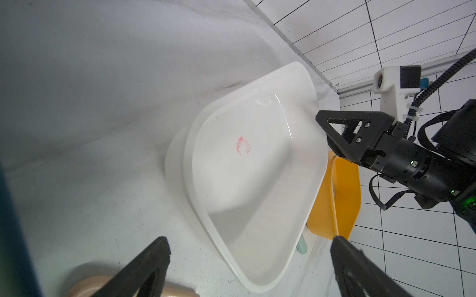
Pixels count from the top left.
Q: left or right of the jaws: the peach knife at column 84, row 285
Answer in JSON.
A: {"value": "left"}
